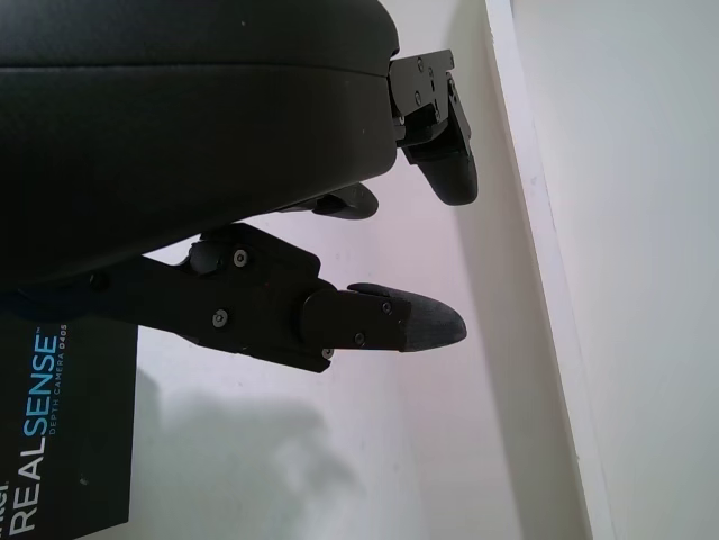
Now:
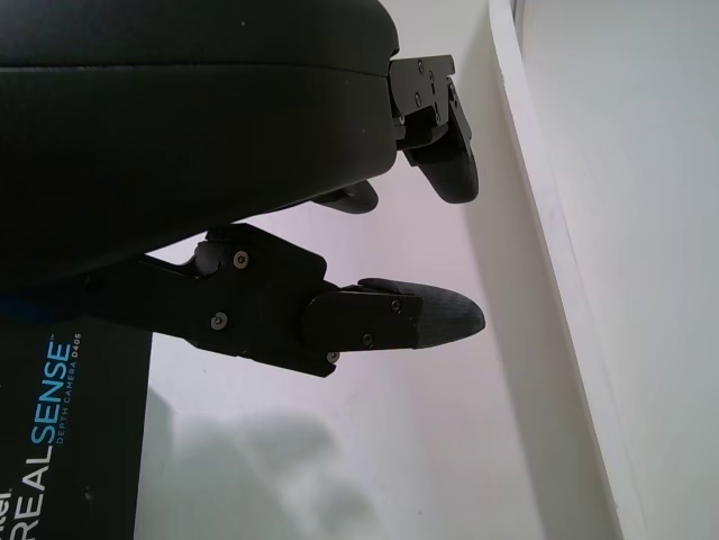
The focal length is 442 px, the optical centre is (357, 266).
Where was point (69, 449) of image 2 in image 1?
[62, 439]
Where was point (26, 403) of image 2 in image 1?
[17, 398]
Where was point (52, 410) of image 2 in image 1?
[42, 402]
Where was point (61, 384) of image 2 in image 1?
[50, 376]
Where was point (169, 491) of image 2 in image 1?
[159, 464]
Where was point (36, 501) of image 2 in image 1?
[33, 490]
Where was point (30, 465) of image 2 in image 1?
[25, 457]
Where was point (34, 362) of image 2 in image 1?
[21, 356]
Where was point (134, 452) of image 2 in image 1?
[125, 436]
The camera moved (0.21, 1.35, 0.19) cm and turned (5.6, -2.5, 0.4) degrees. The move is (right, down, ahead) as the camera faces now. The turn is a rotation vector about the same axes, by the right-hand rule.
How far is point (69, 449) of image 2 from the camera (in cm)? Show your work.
Match in image 1: (62, 439)
Lens distortion: small
Corrected for the turn = (62, 439) rotated by (-5.6, 2.5, -0.4) degrees = (78, 487)
Parallax in y = 487 − 449 = 38 px
Pixels from centre = 487 − 266 = 221 px
Depth = (focal length × move down − pixels from centre × move ahead) / parallax = (442 × 1.35 − 221 × 0.19) / 38 = (596.7 − 41.99) / 38 = 554.71 / 38 = 14.6 cm
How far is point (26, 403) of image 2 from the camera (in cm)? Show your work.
Match in image 1: (17, 398)
Lens distortion: small
Corrected for the turn = (17, 398) rotated by (-5.6, 2.5, -0.4) degrees = (37, 444)
Parallax in y = 444 − 403 = 41 px
Pixels from centre = 444 − 266 = 178 px
Depth = (focal length × move down − pixels from centre × move ahead) / parallax = (442 × 1.35 − 178 × 0.19) / 41 = (596.7 − 33.82) / 41 = 562.88 / 41 = 13.7 cm
